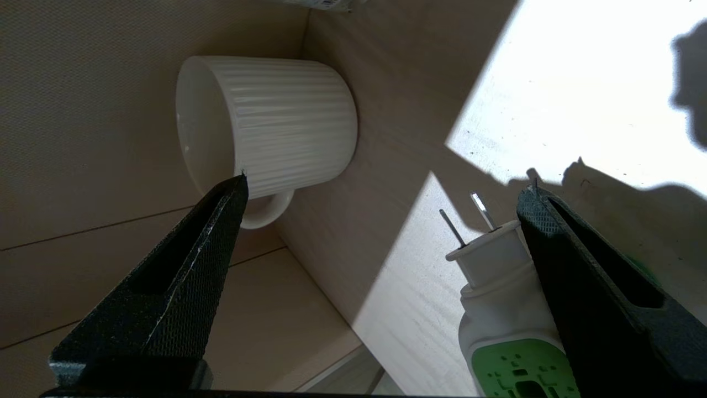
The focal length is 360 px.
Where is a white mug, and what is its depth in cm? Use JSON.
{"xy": [268, 125], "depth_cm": 20.5}
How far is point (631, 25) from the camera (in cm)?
13.5
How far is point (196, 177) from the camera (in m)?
0.246
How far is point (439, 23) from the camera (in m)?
0.191
